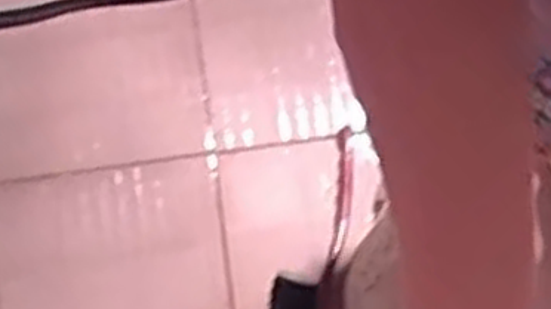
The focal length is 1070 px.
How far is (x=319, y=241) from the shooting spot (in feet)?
4.437

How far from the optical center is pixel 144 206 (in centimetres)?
139.4

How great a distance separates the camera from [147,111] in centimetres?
139.1

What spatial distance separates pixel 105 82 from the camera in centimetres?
138.3

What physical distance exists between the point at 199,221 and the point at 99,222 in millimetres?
129

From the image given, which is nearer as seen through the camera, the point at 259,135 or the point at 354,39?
the point at 354,39

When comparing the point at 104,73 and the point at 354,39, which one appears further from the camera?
the point at 104,73

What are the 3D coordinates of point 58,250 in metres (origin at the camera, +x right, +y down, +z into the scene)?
(-0.281, 0.125, 1.382)

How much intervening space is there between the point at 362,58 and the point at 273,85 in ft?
3.089

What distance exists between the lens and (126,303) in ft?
4.487

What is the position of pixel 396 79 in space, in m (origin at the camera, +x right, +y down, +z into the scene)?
(0.053, -0.033, 0.471)

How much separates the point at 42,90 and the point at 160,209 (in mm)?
215

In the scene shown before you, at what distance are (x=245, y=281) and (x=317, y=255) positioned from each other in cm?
9.7

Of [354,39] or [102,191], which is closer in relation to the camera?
[354,39]

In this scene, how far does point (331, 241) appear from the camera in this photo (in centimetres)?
134.7

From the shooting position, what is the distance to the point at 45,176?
138.4 cm

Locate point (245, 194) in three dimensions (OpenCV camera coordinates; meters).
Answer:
(-0.040, 0.052, 1.388)

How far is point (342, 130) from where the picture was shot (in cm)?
139.5

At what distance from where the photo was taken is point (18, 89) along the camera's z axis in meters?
1.361

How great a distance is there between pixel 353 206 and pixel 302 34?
0.768 ft

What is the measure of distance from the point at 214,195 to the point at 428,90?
3.047 feet
